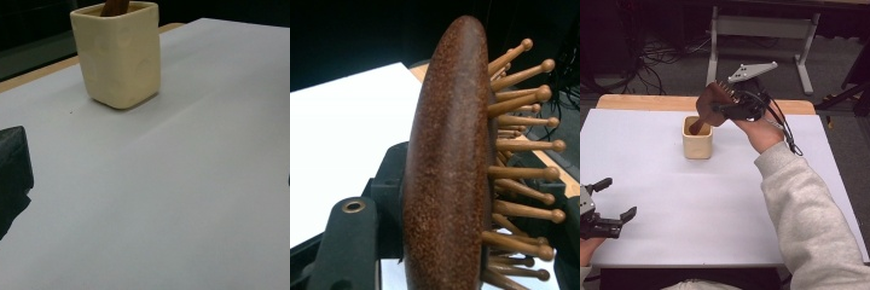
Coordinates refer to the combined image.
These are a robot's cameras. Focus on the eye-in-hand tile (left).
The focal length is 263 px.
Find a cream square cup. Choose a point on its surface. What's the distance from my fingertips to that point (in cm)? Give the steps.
Where the fingertips would meet: at (154, 133), depth ≈ 10.8 cm
Cream square cup: at (118, 53), depth ≈ 28.1 cm
Ahead = object depth - fingertip depth = 28.1 - 10.8 = 17.3 cm
Right of the fingertips ≈ -3.0 cm
Down from the fingertips ≈ -9.3 cm
Total distance = sqrt(ahead^2 + right^2 + down^2) = sqrt(17.3^2 + (-3.0)^2 + (-9.3)^2) = 19.9 cm
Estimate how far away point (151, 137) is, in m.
0.284
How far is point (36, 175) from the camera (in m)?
0.246
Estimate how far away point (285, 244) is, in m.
0.175
